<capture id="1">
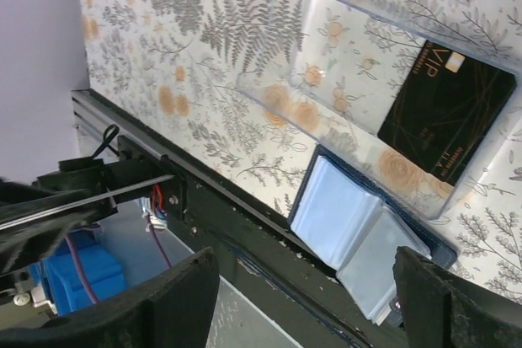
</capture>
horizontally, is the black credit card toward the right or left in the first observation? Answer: right
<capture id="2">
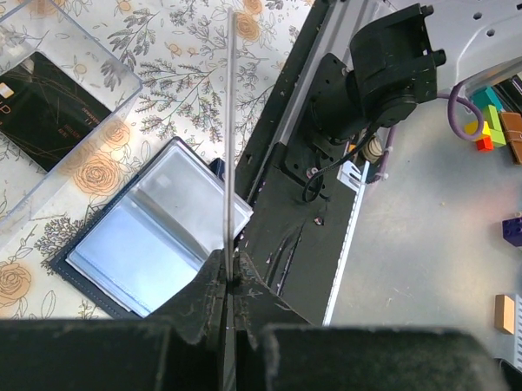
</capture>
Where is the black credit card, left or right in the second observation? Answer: left
